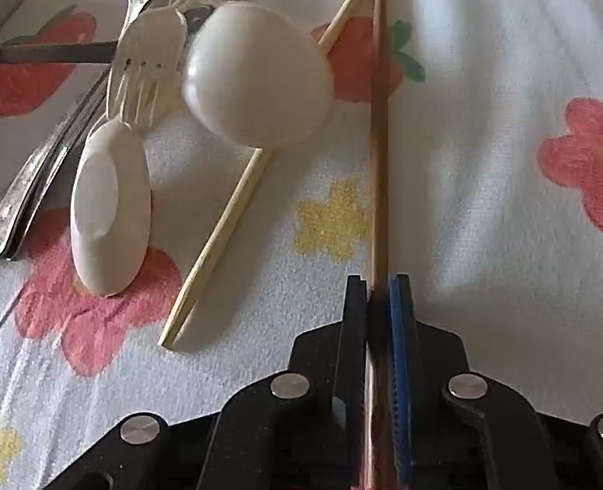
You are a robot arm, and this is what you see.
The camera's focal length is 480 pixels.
viewer distance to the surface at (33, 358) ... 6 in
camera depth of the surface at (579, 138) ... 6 in
shallower of the surface at (61, 301) and the surface at (50, 460) ... The surface at (50, 460)
the surface at (133, 370) depth value ... 5 in
